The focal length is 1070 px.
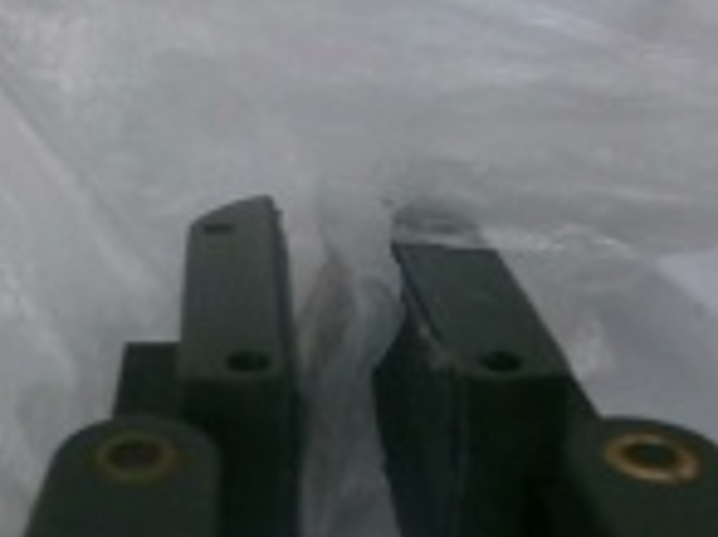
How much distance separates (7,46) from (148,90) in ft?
0.069

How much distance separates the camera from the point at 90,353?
10.5 cm

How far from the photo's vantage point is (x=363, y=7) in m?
0.127

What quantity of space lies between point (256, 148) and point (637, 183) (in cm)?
4.0

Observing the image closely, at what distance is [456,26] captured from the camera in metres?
0.124

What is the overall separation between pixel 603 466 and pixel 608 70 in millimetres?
61

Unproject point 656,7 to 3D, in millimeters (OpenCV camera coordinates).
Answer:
(33, -30, 123)

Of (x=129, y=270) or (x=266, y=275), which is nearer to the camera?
(x=266, y=275)

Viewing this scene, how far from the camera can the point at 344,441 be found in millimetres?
97

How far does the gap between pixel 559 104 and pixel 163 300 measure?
48mm

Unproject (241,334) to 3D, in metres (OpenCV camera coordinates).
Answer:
(-0.009, 0.005, 0.081)

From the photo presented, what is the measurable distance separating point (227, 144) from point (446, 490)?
5.4 cm

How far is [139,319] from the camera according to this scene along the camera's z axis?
107mm

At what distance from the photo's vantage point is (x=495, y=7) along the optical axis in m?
0.125

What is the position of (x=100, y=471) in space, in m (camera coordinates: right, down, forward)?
(-0.016, 0.013, 0.066)

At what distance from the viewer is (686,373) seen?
0.100m

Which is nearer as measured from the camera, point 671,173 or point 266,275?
point 266,275

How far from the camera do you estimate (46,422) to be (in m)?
0.102

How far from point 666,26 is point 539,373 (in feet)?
0.199

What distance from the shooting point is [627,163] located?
0.374 ft
